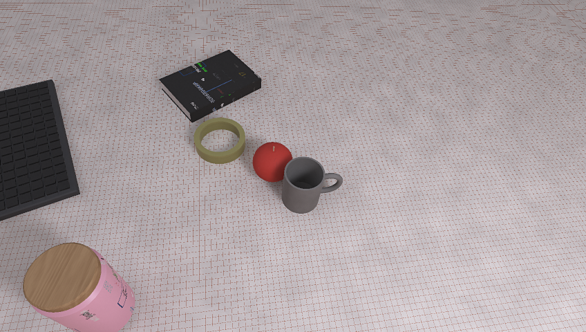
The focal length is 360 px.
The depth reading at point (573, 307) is 572 millimeters.
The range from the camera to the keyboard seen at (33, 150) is 637 millimeters.
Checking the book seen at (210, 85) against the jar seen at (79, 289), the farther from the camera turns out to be the book.
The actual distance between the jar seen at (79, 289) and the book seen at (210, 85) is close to 482 millimeters.
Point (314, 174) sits 629 millimeters from the camera.
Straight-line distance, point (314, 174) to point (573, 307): 465 millimeters.
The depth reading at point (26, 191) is 590 millimeters.
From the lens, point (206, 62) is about 797 millimeters away.
